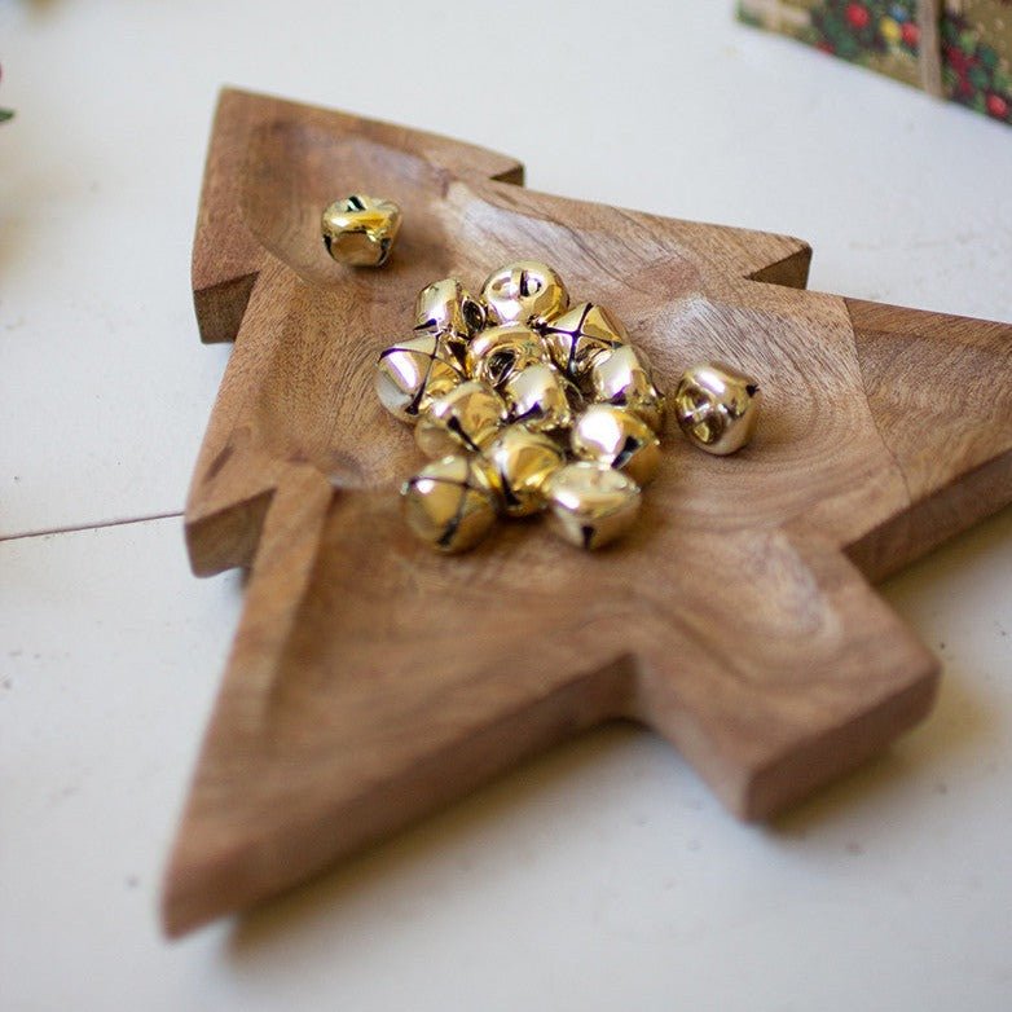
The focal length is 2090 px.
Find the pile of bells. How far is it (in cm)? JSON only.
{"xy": [532, 410], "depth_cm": 57.8}
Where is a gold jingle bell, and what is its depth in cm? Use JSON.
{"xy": [449, 504], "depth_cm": 54.4}
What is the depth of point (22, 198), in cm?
73.1
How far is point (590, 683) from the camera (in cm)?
52.5
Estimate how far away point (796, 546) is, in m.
0.547
